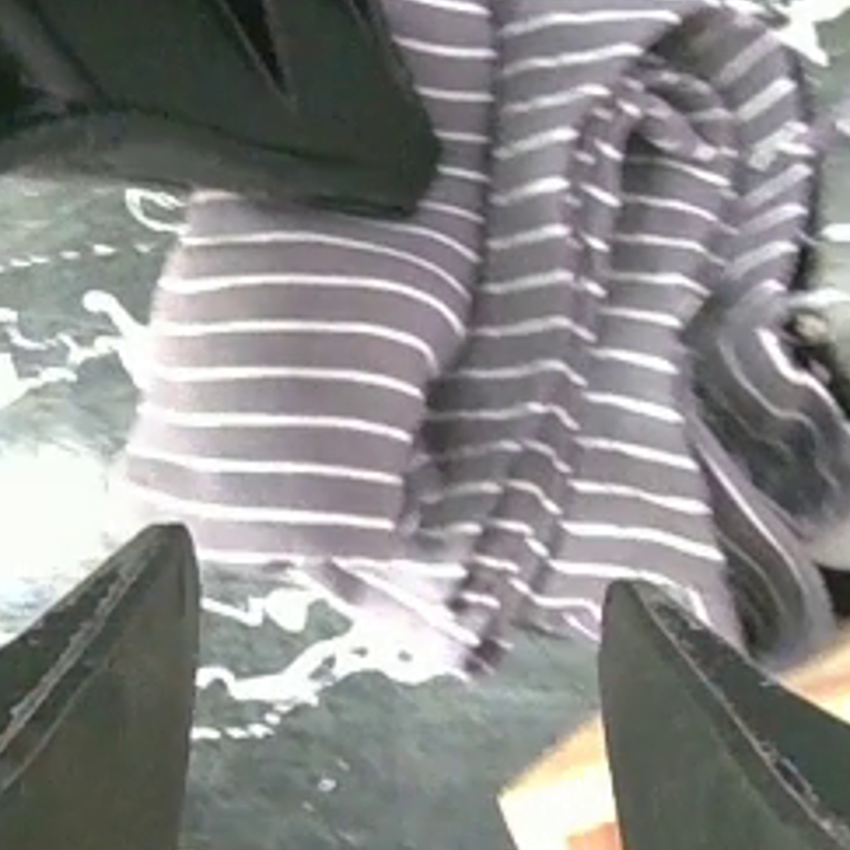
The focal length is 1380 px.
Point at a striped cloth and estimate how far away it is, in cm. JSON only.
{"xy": [522, 397], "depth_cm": 21.2}
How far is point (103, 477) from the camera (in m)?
0.27
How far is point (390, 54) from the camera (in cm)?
19.3
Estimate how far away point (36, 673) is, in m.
0.11
